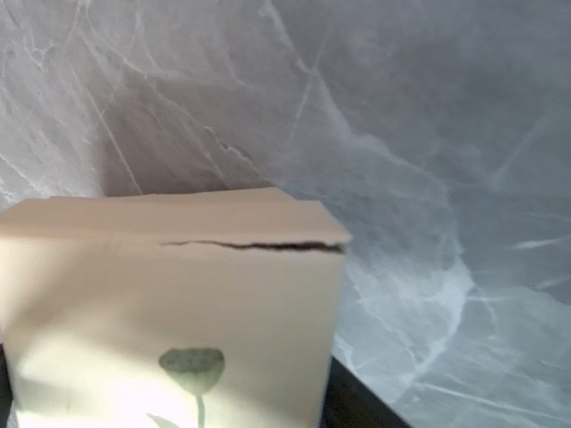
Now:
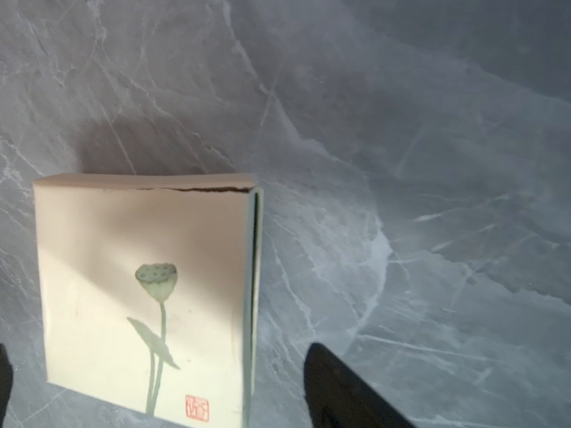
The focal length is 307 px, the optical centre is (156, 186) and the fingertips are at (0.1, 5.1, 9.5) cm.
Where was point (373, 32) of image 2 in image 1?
out of view
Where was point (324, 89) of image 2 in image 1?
[392, 65]
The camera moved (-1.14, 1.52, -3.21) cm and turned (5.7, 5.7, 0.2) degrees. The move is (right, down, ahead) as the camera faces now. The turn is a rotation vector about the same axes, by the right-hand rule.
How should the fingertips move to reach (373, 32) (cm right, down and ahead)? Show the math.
In image 1: out of view, so can't triangulate
Estimated depth ≈ 13.8 cm
Right of the camera ≈ 9.8 cm
Down from the camera ≈ -6.5 cm
From the fingertips = (right, down, depth) − fingertips = (9.8, -6.5, 13.8) − (0.1, 5.1, 9.5) = (9.7, -11.6, 4.3) cm
If I closed now, would that point be between the fingertips? no
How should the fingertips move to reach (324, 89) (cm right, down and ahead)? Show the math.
In image 1: (392, 65)
Lens distortion: small
With the camera's turn undone = (392, 65) rotated by (-5.7, -5.7, -0.2) degrees = (340, 105)
Parallax in x = 340 − 324 = 16 px
Pixels from centre = 340 − 156 = 184 px
Depth = (focal length × move right − pixels from centre × move ahead) / parallax = (307 × (-1.14) − 184 × (-3.21)) / 16 = (-349.98 − (-590.64)) / 16 = 240.66 / 16 = 15.0 cm
Right of the camera ≈ 8.2 cm
Down from the camera ≈ -4.4 cm
From the fingertips = (right, down, depth) − fingertips = (8.2, -4.4, 15.0) − (0.1, 5.1, 9.5) = (8.1, -9.5, 5.5) cm
If I closed now, would that point be between the fingertips? no
